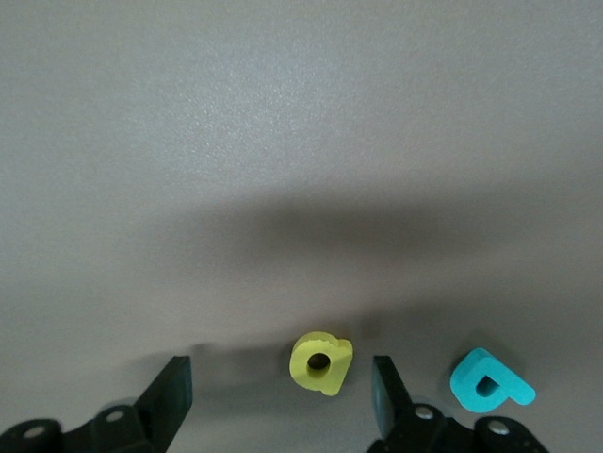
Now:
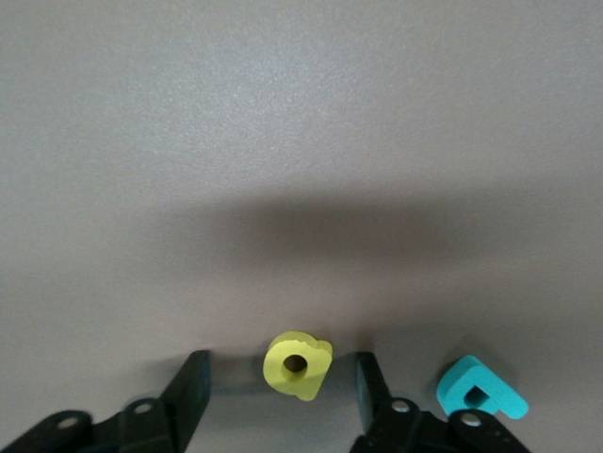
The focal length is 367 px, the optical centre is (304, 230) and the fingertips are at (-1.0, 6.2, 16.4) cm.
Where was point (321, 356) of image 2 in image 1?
[343, 353]
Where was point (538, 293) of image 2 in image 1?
[540, 288]
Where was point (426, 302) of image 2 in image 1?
[436, 298]
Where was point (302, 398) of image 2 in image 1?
[327, 393]
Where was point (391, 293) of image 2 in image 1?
[402, 290]
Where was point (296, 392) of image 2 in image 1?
[320, 387]
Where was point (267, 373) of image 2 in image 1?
[293, 371]
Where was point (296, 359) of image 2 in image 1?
[320, 357]
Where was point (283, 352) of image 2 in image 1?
[307, 351]
